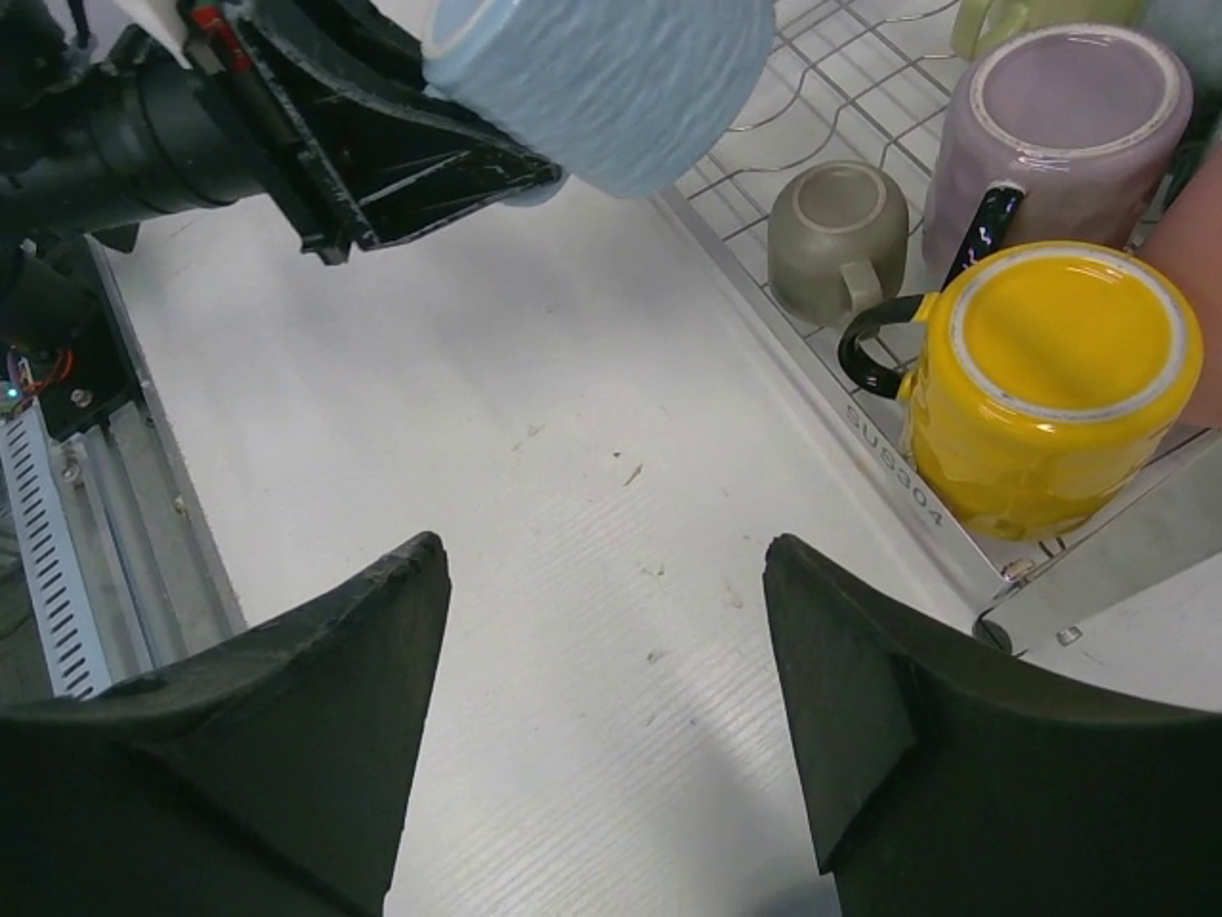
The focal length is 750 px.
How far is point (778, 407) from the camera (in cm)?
40.3
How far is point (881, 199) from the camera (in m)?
0.320
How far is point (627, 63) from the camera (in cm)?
22.9
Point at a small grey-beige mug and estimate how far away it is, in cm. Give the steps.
Location: (837, 234)
Edges: (838, 161), (838, 331)
Apparent size = 331 - 161 = 170 px
True size ≈ 7.6 cm
Distance from the camera = focal length · true size / apparent size = 750 · 7.6 / 170 = 33.5 cm
